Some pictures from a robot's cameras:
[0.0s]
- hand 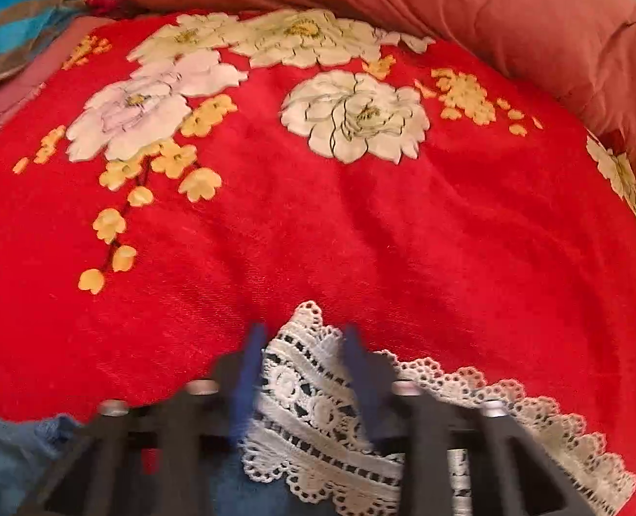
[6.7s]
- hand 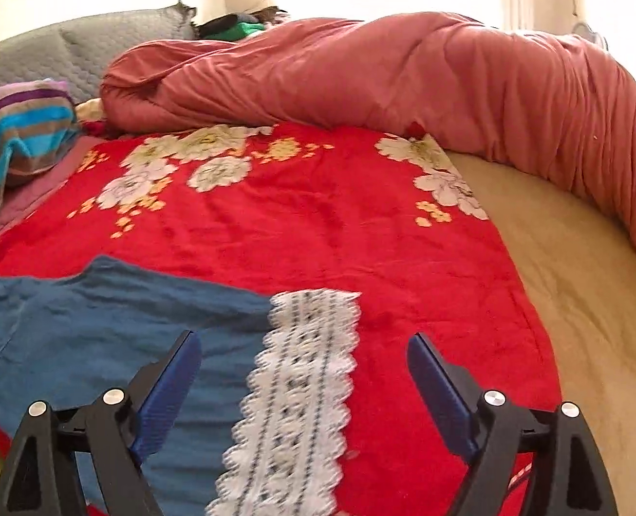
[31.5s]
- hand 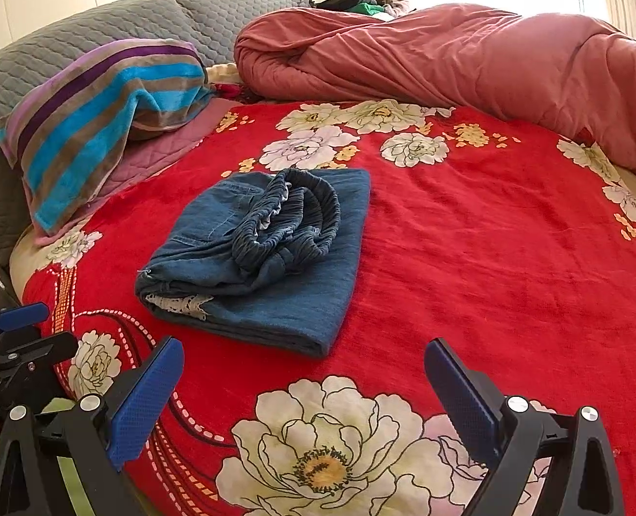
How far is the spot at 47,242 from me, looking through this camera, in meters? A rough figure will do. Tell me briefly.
About 0.42 meters.

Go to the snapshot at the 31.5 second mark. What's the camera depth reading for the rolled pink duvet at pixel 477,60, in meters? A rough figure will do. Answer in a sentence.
It's roughly 0.42 meters from the lens.

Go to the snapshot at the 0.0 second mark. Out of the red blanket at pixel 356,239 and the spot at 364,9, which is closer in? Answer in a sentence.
The nearer one is the red blanket at pixel 356,239.

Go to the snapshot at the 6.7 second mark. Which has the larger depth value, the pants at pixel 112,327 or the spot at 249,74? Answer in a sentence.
The spot at 249,74 sits farther back.

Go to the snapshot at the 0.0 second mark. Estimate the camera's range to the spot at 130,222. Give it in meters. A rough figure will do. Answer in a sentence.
Its depth is about 0.13 meters.

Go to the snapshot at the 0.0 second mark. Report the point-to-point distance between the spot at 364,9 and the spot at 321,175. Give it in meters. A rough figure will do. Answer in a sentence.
It's about 0.28 meters.

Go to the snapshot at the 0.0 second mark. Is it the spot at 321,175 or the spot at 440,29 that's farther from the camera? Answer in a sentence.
The spot at 440,29 is further.

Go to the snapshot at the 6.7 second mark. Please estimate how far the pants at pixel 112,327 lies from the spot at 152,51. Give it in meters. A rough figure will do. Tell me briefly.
Roughly 0.87 meters in a straight line.

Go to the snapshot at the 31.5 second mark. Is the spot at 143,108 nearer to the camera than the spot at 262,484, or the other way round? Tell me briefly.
Should be the spot at 262,484.

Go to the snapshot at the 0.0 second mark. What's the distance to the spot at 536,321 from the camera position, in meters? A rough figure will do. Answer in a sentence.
That's 0.13 meters.

